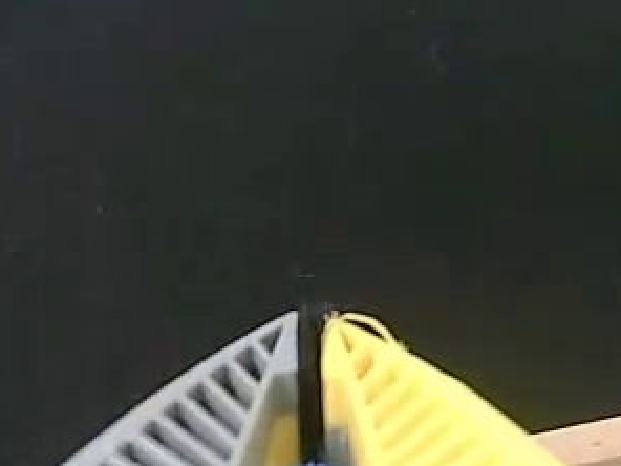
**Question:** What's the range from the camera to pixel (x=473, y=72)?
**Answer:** 31.3 centimeters.

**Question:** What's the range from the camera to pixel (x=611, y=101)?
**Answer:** 29.3 centimeters.

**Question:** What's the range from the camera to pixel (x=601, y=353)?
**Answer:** 23.2 centimeters.

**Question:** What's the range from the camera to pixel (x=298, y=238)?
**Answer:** 27.3 centimeters.

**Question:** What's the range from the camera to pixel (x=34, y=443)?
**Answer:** 23.8 centimeters.

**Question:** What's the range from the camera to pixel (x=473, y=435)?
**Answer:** 10.3 centimeters.

